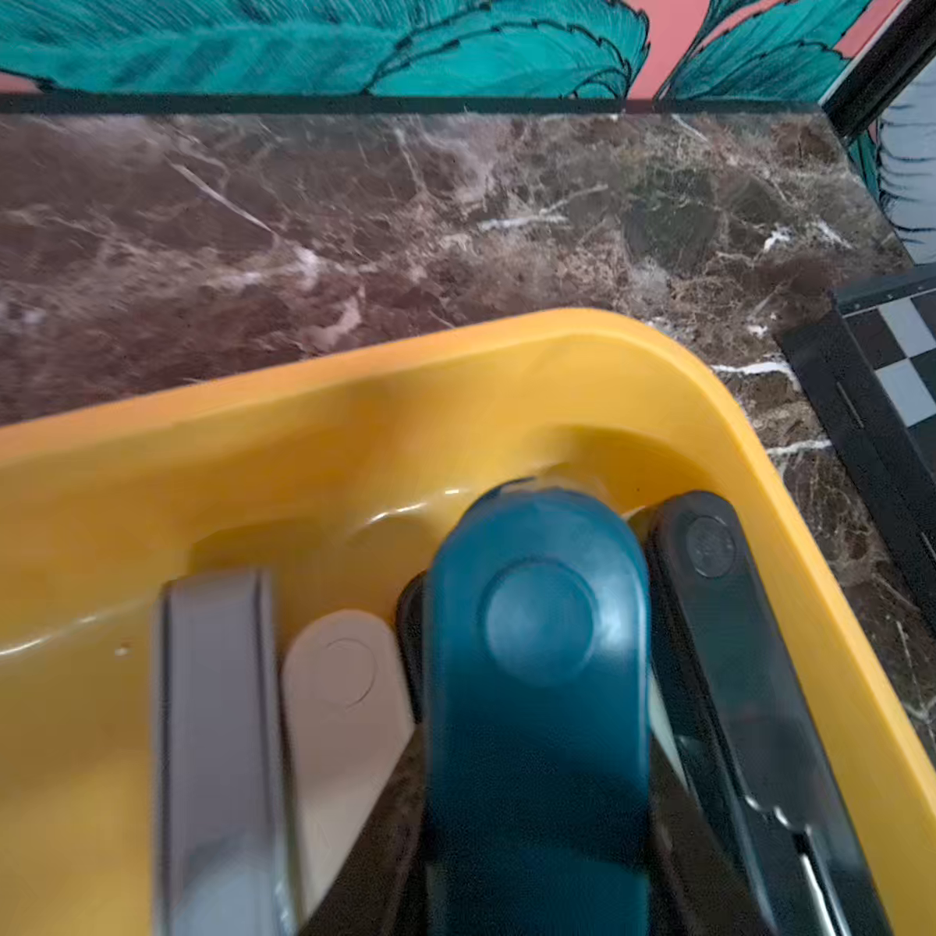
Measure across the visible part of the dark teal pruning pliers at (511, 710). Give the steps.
Real size ≈ 3.1 cm
Edges: (423, 710), (648, 710)
Size in the image = 648 - 423 = 225 px
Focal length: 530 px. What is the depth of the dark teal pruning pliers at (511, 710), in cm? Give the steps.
Distance = focal length × real size / size in the image = 530 × 3.1 / 225 = 7.3 cm
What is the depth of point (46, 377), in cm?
17.0
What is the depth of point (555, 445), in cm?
19.4
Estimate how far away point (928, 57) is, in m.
0.38
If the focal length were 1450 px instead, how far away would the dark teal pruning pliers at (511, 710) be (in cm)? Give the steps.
Distance = focal length × real size / size in the image = 1450 × 3.1 / 225 = 20.0 cm
